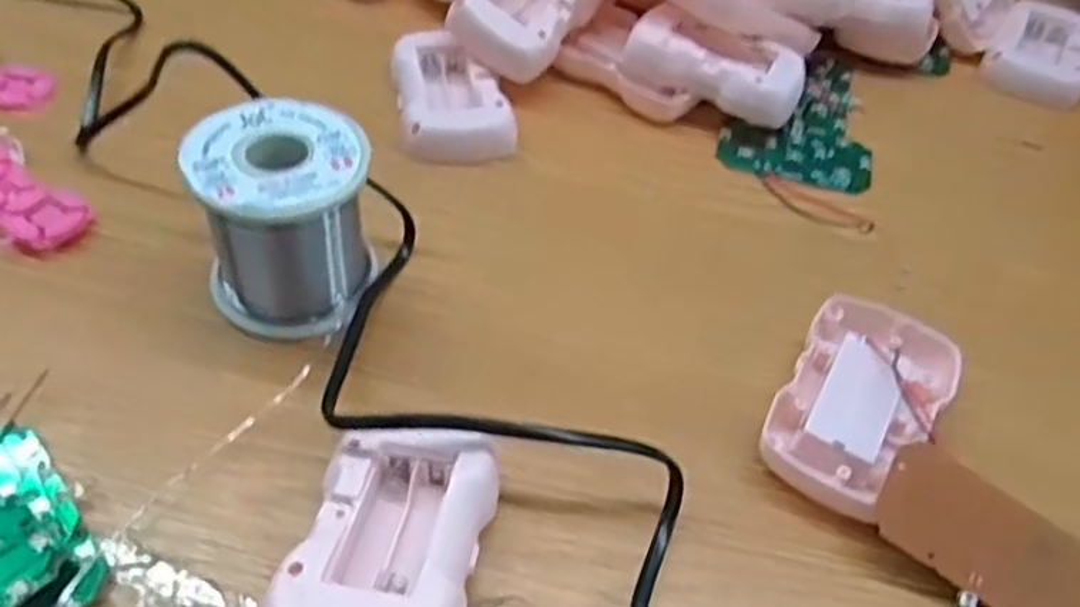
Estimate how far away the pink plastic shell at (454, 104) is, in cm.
42.2
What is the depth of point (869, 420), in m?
0.31
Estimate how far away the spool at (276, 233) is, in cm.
32.5
